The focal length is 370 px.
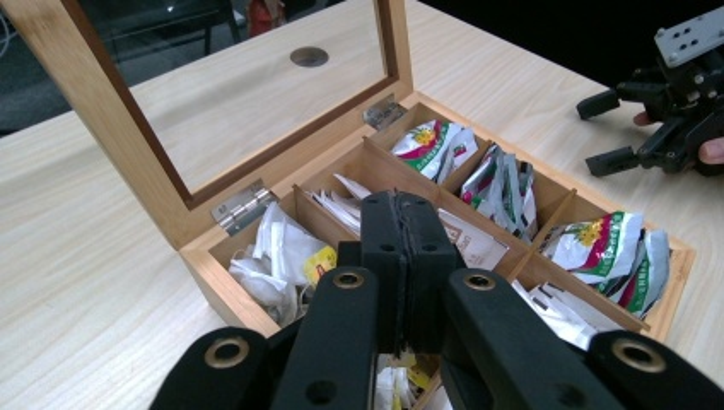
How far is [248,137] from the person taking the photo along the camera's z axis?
0.232m

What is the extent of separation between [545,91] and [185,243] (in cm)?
45.1

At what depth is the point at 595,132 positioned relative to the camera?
1.387 ft

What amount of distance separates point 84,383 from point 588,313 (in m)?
0.315

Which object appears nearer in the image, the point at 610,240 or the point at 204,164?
the point at 204,164

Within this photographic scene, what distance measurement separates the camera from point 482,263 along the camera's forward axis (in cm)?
24.5

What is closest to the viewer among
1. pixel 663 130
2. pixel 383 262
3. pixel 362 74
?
pixel 383 262

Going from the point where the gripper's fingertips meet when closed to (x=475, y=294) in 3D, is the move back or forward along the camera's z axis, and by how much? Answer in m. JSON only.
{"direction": "back", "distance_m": 0.043}

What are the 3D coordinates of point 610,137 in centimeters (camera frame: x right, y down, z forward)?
(28.3, -7.7, 41.9)

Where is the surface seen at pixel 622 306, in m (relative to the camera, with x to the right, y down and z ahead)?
(0.162, 0.063, 0.228)

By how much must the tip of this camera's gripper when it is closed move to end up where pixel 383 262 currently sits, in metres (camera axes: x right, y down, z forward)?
(-0.005, 0.005, -0.031)

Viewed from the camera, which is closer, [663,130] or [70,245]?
[70,245]

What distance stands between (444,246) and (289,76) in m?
0.195

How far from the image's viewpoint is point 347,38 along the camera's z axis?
26.7 centimetres

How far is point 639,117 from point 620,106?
4.9 centimetres

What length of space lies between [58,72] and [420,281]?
0.172m

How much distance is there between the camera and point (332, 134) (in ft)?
0.888

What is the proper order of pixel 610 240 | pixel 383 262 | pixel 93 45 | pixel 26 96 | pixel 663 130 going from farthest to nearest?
pixel 26 96 → pixel 663 130 → pixel 610 240 → pixel 93 45 → pixel 383 262

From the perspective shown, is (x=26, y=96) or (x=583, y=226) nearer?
(x=583, y=226)

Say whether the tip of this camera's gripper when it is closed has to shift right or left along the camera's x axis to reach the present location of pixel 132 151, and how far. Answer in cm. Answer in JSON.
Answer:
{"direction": "left", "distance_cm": 12.3}

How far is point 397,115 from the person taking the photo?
1.002 ft

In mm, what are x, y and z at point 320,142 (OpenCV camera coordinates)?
(-30, -45, 265)

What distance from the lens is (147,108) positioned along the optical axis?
182mm

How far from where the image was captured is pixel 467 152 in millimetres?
292

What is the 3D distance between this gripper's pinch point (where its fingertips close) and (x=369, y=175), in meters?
0.183

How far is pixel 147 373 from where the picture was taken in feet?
0.784

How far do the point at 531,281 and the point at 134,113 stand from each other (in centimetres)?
24.3
